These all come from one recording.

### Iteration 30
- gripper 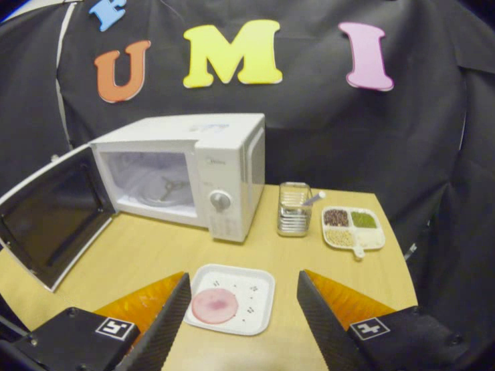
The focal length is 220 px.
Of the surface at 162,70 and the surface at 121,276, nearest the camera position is the surface at 121,276.
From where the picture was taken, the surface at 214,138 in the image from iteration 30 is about 38.2 centimeters away.

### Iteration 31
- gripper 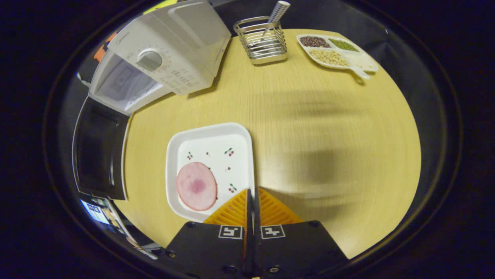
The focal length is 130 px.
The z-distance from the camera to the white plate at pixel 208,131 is 17.6 centimeters.
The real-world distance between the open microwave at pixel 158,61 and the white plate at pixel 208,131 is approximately 14.6 centimeters.

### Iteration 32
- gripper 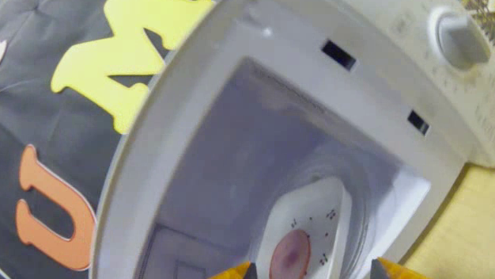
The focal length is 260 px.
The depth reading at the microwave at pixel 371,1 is 9.9 centimeters.
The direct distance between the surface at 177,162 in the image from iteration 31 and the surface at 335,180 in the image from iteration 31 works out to 23.0 centimeters.
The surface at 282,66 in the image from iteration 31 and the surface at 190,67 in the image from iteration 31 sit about 15.5 centimeters from each other.

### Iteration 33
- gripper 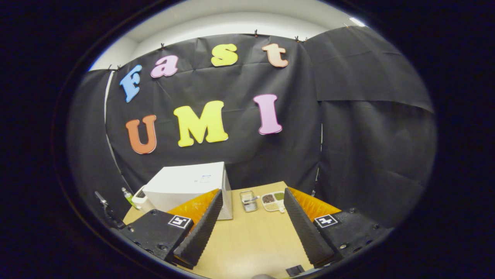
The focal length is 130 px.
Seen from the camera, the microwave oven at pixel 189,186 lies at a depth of 45.4 centimeters.
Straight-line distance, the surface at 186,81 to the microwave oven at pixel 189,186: 72.6 centimeters.
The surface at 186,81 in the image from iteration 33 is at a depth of 66.1 centimeters.
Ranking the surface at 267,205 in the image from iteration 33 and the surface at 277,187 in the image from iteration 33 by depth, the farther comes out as the surface at 277,187 in the image from iteration 33.
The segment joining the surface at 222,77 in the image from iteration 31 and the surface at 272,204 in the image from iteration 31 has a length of 25.1 centimeters.
